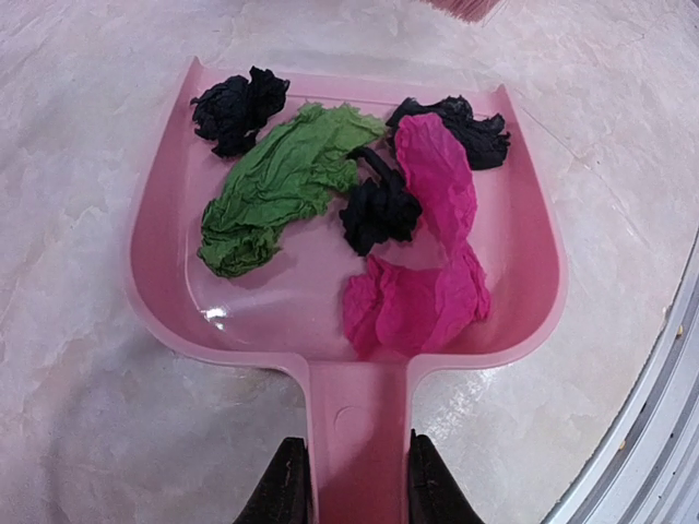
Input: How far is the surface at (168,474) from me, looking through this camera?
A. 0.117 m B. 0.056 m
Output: A
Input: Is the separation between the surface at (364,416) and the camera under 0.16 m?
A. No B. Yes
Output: B
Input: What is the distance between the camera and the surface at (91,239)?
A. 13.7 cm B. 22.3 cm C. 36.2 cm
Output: A
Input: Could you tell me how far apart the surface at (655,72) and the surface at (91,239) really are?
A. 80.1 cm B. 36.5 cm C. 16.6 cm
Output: B
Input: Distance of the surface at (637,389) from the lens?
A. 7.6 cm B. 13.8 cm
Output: B
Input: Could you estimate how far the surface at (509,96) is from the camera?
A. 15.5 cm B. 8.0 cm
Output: A
